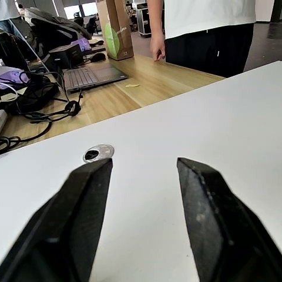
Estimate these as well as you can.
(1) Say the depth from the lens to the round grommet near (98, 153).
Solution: 35.0 cm
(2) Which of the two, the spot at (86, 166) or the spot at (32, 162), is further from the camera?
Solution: The spot at (32, 162)
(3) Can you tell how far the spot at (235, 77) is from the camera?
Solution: 57.9 cm
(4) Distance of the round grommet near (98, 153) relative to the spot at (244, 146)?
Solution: 26.7 cm
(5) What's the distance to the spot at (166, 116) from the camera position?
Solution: 42.9 cm
